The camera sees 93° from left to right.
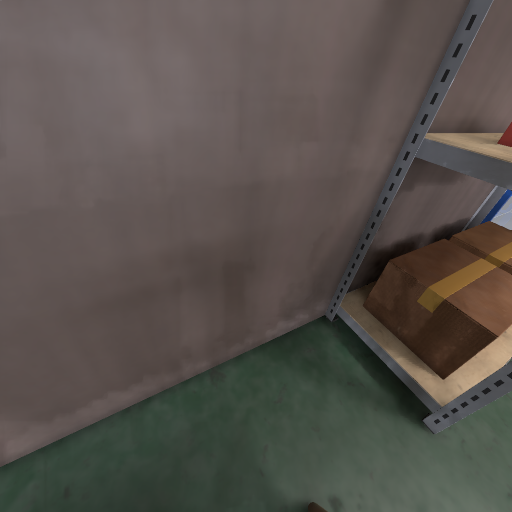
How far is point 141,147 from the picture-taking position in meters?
0.30

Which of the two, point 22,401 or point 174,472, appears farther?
point 174,472

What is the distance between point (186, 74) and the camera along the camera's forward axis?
284 mm

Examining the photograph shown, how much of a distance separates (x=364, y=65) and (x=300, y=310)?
0.66 m

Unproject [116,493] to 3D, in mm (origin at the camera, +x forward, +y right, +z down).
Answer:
(516, -297, 506)

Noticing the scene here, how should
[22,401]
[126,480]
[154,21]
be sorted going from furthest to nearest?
[126,480] > [22,401] > [154,21]

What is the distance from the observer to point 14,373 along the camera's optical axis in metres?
0.41

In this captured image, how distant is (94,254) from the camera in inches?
13.98

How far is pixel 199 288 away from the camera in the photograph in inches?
20.09

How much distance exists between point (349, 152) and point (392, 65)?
0.488ft

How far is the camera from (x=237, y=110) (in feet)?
1.10

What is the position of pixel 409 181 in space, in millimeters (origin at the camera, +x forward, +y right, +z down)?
(684, 434, -211)

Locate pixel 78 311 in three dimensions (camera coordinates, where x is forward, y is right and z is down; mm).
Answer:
(398, -292, 91)

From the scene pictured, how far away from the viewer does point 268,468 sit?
1.894ft

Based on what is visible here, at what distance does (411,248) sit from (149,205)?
1.04m

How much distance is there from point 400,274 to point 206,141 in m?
0.68

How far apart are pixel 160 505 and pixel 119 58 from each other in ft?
2.55

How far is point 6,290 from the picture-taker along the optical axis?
1.063 ft

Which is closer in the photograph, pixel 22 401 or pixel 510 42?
pixel 22 401

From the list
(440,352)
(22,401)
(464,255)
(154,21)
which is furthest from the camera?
(464,255)

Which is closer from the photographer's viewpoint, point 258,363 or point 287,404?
point 287,404

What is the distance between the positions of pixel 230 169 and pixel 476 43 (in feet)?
1.92

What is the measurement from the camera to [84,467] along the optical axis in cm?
54.2
